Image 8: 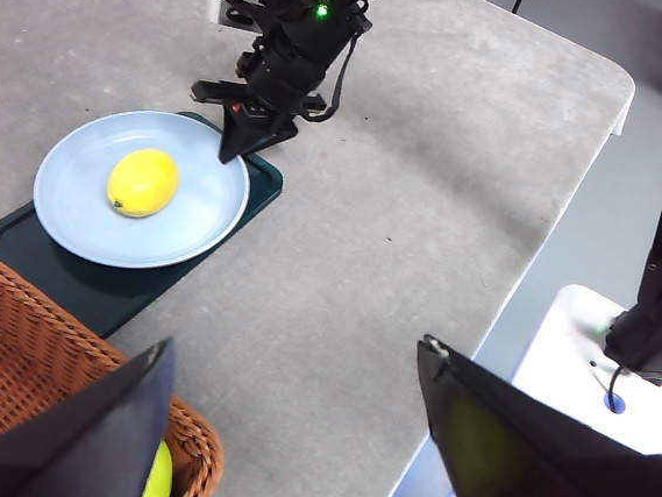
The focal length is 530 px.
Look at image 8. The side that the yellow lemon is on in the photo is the left.
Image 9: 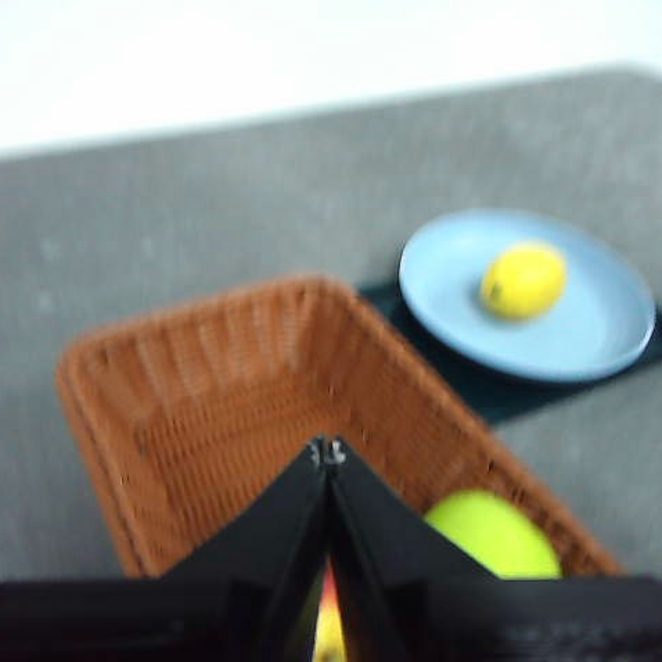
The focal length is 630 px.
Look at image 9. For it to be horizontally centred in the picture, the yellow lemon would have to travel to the left.
